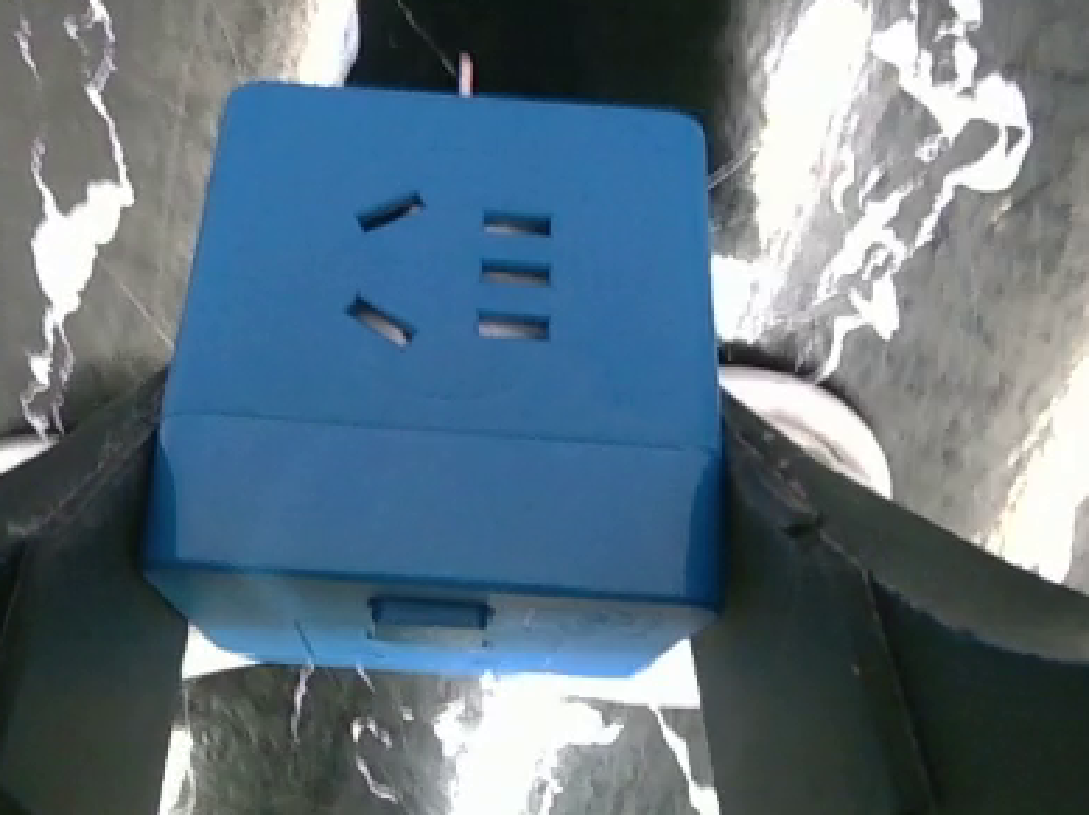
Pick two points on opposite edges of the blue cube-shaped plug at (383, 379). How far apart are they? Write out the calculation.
Real size ≈ 5.7 cm
Endpoints: (171, 366), (718, 400)
Size in the image = √((718 − 171)² + (400 − 366)²) = 548 px
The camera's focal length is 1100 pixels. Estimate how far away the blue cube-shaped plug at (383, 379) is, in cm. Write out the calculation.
Distance from the camera = focal length × real size ÷ size in the image = 1100 × 5.7 ÷ 548 = 11.4 cm
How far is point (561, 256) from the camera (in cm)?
12.1
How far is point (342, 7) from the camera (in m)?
0.166
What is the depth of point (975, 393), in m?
0.180
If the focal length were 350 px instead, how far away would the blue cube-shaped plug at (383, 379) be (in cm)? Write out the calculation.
Distance from the camera = focal length × real size ÷ size in the image = 350 × 5.7 ÷ 548 = 3.6 cm
